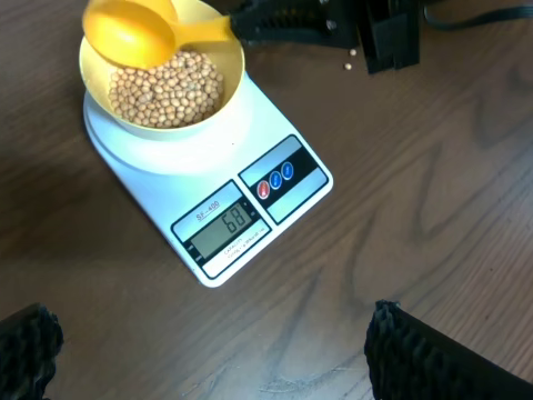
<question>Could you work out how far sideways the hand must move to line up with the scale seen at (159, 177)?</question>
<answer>Approximately 0.048 meters left.</answer>
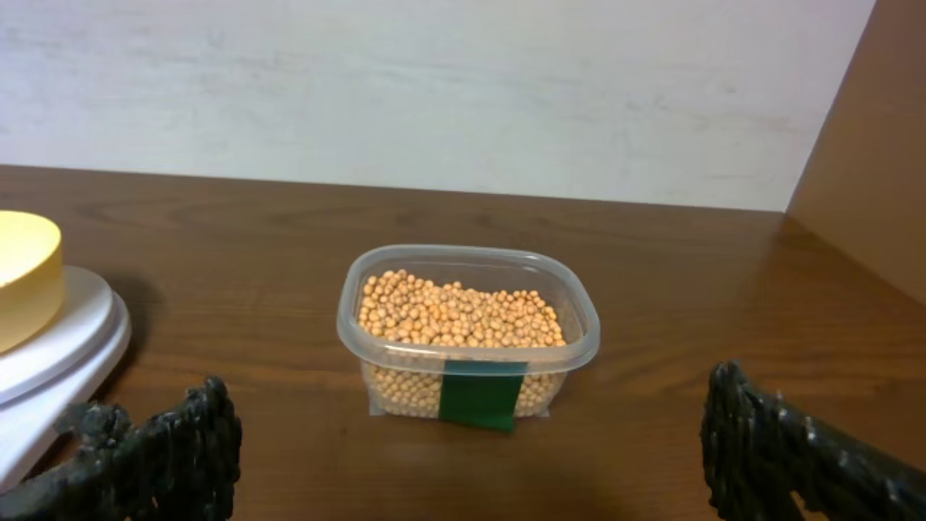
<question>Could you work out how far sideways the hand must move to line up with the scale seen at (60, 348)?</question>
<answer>Approximately 0.236 meters left.</answer>
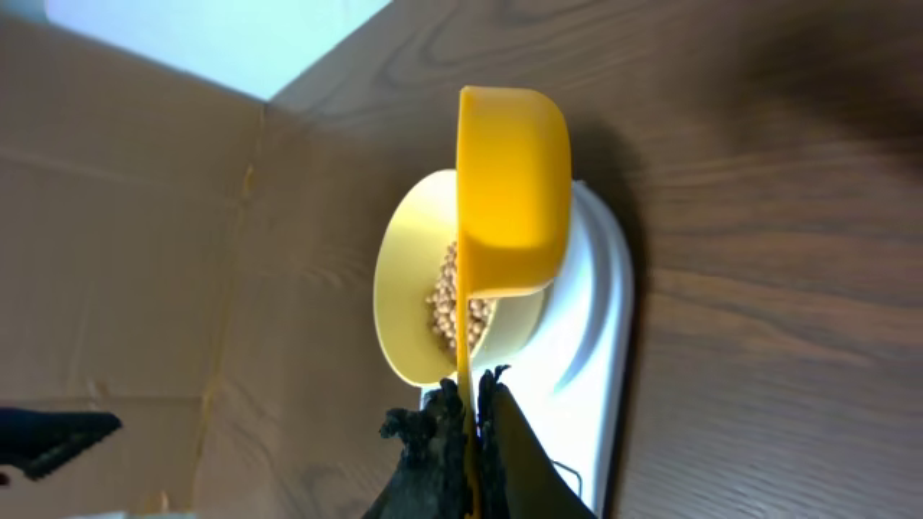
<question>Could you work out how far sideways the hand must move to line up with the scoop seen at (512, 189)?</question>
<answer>Approximately 0.013 meters right.</answer>
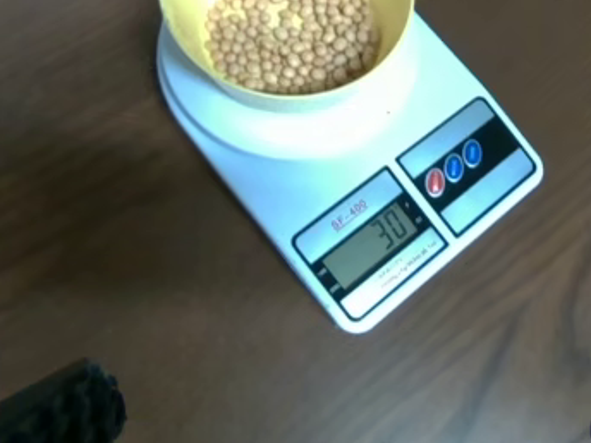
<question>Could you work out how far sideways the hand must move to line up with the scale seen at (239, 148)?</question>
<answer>Approximately 0.065 meters left.</answer>
